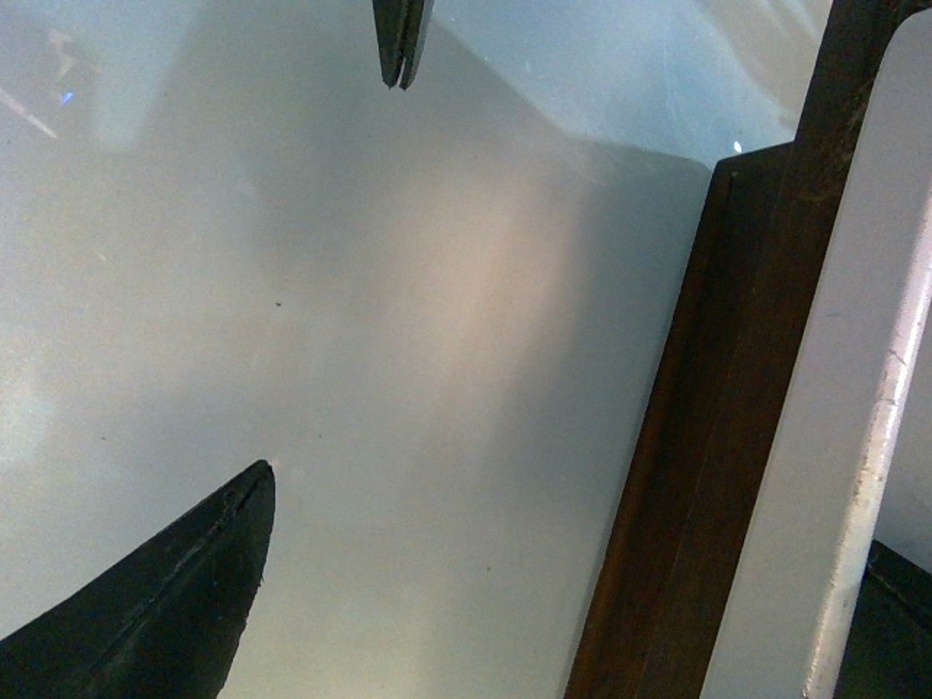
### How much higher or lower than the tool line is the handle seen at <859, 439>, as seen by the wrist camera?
0.7 inches up.

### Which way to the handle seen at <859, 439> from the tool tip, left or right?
Right.

